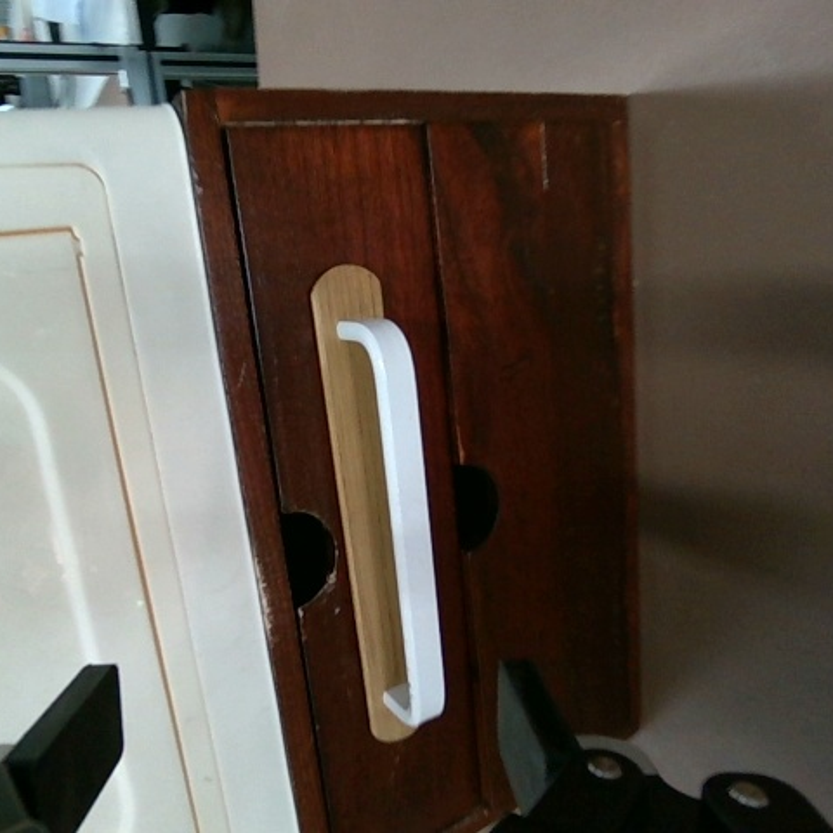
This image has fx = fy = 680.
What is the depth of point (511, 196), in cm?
28.3
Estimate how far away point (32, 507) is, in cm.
22.2
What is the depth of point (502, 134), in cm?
27.6
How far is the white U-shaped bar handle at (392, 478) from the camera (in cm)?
27.3
